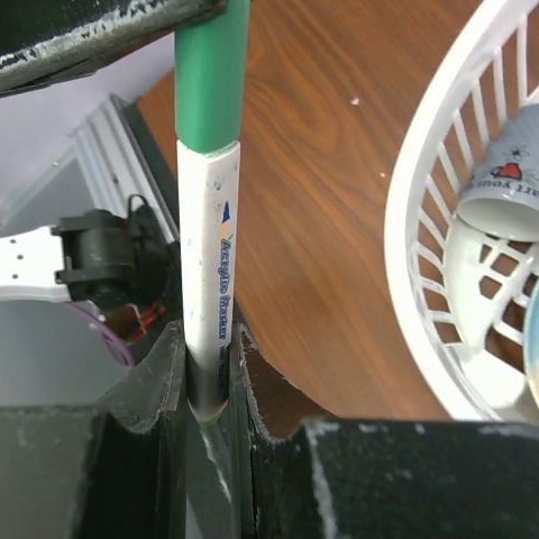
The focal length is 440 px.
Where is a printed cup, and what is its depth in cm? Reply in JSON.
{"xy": [510, 185], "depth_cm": 30.1}
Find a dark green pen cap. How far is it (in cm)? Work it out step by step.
Location: (211, 79)
Opposite edges: (176, 73), (244, 78)
Apparent size = sqrt((244 - 176)**2 + (78 - 73)**2) = 68 px
Real size ~ 1.2 cm
Distance = focal length * real size / apparent size = 440 * 1.2 / 68 = 7.8 cm
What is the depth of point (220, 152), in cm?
8.8
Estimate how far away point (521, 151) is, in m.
0.307
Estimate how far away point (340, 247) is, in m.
0.435
